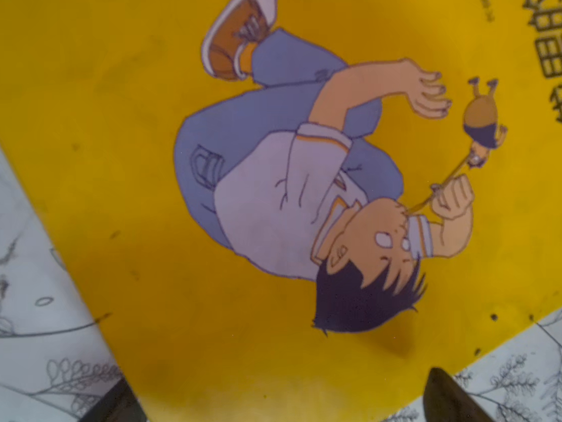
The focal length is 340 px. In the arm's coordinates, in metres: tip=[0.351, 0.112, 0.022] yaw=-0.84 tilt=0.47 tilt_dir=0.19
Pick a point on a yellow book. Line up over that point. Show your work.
Yellow book: at (291, 137)
Spot straight below the gripper: (278, 369)
Offset right in the image ≈ 0.002 m
Offset up in the image ≈ 0.064 m
Image right, in the arm's axes = (cos(yaw), sin(yaw)) = (cos(-0.84), sin(-0.84)) = (0.667, -0.745)
Image up, in the arm's axes = (-sin(yaw), cos(yaw)) = (0.745, 0.667)
Move = offset right × image right + offset up × image up = 0.002 × (0.667, -0.745) + 0.064 × (0.745, 0.667) = (0.049, 0.041) m
New position = tip + move = (0.351, 0.112) + (0.049, 0.041) = (0.400, 0.153) m
Distance to move = √(0.049² + 0.041²) = 0.064 m
Lined up to begin with (within 0.02 m)? 0.064 ≥ 0.02, so no
